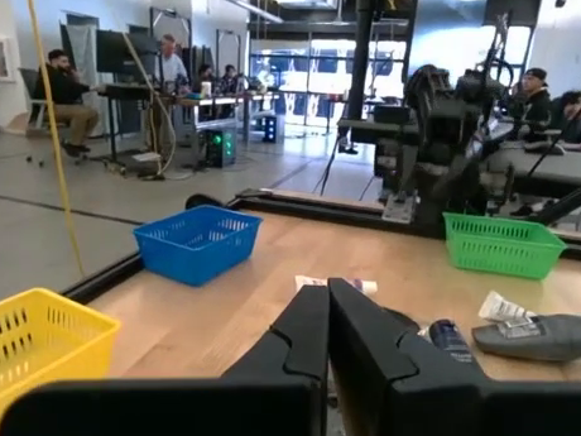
The point at x=51, y=282 is at a depth of 2.16 meters.
Weighing the point at x=275, y=125 against the point at x=404, y=247 for camera distance, the nearer is the point at x=404, y=247.
In camera coordinates, the point at x=164, y=49 has a depth of 4.43 meters.
The point at x=239, y=94 has a depth from the camera of 4.60 meters.
The point at x=172, y=96 has a depth from the camera of 4.39 meters.
The distance from the point at x=239, y=94 to the point at x=172, y=96 is 0.73 meters.
Measured point to point, the point at x=404, y=247 and the point at x=275, y=125 are 4.10 meters apart.
